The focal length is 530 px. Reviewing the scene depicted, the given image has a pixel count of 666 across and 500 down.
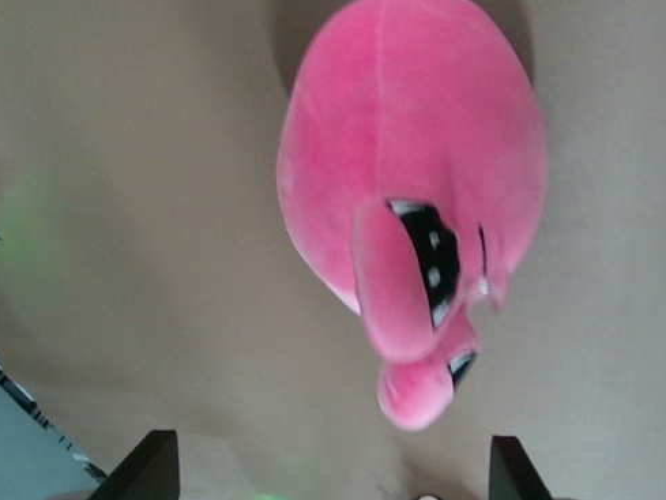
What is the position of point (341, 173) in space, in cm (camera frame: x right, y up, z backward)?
(0.4, 3.3, -23.3)

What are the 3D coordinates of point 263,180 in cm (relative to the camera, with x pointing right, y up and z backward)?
(-5.2, 5.2, -40.5)

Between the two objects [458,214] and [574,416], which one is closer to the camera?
[458,214]

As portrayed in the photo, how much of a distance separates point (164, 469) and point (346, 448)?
0.547 metres

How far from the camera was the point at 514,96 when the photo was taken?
0.788 feet

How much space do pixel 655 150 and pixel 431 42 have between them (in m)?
0.166

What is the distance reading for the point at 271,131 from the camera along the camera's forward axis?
374 mm

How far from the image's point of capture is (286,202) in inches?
10.87

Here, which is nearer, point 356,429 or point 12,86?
point 12,86

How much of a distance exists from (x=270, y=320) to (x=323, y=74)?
1.040ft

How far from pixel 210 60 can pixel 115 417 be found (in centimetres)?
62.5

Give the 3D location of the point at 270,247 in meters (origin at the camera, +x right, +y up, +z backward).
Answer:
(-0.052, 0.002, -0.451)

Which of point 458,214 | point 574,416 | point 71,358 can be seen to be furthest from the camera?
point 71,358

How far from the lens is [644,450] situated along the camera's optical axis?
487mm

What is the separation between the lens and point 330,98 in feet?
0.792

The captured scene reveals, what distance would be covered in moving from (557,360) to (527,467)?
0.350 meters

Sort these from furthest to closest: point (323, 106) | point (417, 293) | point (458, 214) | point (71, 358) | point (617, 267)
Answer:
point (71, 358)
point (617, 267)
point (323, 106)
point (458, 214)
point (417, 293)

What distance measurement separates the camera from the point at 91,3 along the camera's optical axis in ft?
1.148

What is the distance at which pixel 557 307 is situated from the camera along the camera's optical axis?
1.317ft

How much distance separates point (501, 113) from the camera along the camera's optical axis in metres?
0.234

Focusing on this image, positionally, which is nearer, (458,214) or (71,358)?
(458,214)

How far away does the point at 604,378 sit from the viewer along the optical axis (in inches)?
17.25

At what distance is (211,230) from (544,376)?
32.0 centimetres
